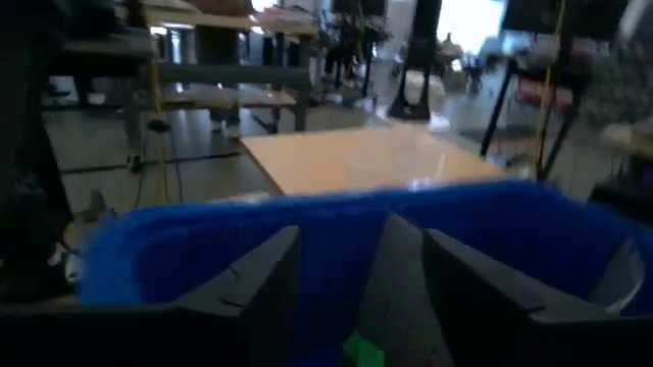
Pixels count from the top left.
How distant is point <81, 134> from point <227, 96>? (Unit: feet) Round it.
Answer:
about 4 feet
How distant is point <344, 33> from point <57, 267>? (Unit: feet) Round it.
Answer:
about 11 feet
How distant is point <256, 58> from point <117, 184>? (Unit: feet) Round it.
Answer:
about 4 feet
